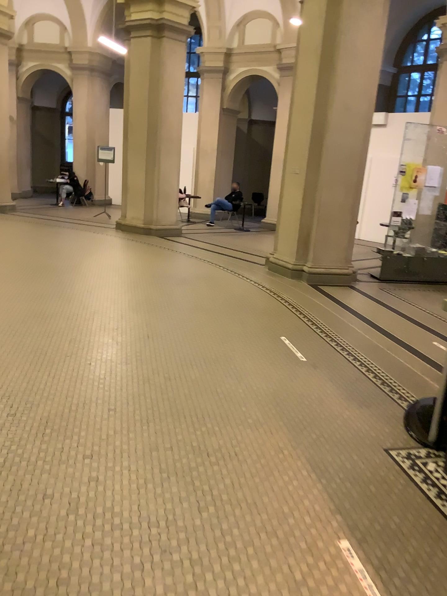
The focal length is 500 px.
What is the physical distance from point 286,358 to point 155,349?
111 cm

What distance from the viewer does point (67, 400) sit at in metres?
3.19

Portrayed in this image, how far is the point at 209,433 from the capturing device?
296 cm

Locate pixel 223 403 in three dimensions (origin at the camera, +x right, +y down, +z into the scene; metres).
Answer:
(0.01, 0.75, 3.35)

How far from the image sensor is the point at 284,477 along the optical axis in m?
2.59

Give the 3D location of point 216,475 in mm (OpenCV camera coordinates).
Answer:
(-31, 949, 2566)

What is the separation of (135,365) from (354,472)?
1.83 metres

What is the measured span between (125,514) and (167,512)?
0.62ft

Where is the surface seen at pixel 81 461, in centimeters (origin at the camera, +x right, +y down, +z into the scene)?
(-73, 88, 258)

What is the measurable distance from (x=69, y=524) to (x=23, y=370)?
1.69 metres

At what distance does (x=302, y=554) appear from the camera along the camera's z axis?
6.84 feet

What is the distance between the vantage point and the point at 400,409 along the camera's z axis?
3.53m

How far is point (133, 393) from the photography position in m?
3.36

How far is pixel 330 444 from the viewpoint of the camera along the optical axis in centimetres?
294

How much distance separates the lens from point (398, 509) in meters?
2.42

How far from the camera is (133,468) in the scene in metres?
2.56

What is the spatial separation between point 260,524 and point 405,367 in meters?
2.48
